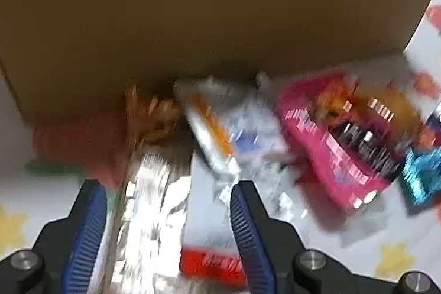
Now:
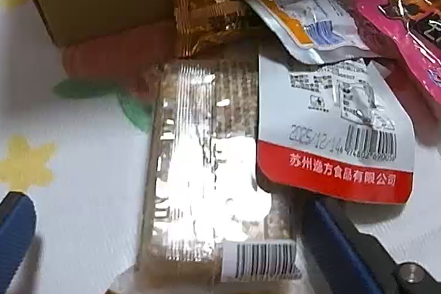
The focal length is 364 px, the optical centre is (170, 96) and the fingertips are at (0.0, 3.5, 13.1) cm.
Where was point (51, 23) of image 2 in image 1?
[23, 106]
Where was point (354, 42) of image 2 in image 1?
[275, 145]
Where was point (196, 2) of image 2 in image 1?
[144, 106]
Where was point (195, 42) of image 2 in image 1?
[141, 139]
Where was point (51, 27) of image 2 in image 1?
[23, 109]
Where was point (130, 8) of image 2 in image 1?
[89, 103]
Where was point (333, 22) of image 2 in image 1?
[258, 129]
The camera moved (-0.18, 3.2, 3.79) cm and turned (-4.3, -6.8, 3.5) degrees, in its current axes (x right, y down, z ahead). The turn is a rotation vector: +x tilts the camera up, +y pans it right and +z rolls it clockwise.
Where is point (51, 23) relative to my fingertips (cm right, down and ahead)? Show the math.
Same point in image 1: (23, 106)
Lens distortion: too large to triangulate
Depth ≈ 16.6 cm
Right of the camera ≈ -5.7 cm
Down from the camera ≈ -3.5 cm
Offset = (right, down, depth) − fingertips = (-5.7, -3.5, 16.6) − (0.0, 3.5, 13.1) = (-5.7, -7.0, 3.5) cm
Between the fingers? no
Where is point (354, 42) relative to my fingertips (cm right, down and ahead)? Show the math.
Same point in image 1: (275, 145)
Lens distortion: too large to triangulate
Depth ≈ 14.0 cm
Right of the camera ≈ 7.9 cm
Down from the camera ≈ -2.3 cm
Offset = (right, down, depth) − fingertips = (7.9, -2.3, 14.0) − (0.0, 3.5, 13.1) = (7.9, -5.8, 0.9) cm
Between the fingers? no
